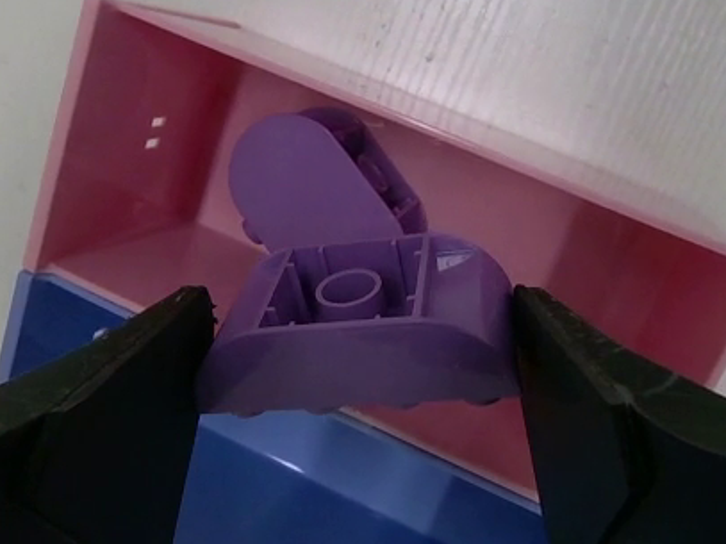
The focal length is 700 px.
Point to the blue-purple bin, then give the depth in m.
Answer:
[346,503], 0.258 m

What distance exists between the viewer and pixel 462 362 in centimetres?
11.8

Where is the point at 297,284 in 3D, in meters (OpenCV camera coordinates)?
(-0.014, 0.002, 0.147)

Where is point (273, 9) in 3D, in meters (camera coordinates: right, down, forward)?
(-0.029, -0.086, 0.224)

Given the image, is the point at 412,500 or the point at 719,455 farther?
the point at 412,500

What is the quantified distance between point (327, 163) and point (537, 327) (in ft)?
0.297

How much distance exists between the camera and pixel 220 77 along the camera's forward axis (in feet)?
0.744

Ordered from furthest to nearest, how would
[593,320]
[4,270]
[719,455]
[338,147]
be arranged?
[4,270], [593,320], [338,147], [719,455]

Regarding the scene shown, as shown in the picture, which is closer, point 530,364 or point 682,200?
point 530,364

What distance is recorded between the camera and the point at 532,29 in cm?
20.6

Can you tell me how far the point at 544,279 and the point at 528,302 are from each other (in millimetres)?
93

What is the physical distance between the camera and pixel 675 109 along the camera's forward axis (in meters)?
0.202

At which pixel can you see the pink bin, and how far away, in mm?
(122, 129), 191 mm

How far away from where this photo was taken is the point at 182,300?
0.138 metres

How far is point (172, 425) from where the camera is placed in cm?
12.5

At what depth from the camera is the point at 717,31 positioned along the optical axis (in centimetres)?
19.4

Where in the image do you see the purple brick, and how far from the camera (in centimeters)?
[346, 332], 11.7 centimeters

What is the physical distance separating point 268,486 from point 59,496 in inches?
7.00

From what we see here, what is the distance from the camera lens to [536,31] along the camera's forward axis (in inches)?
8.12

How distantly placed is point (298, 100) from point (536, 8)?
8.1 cm
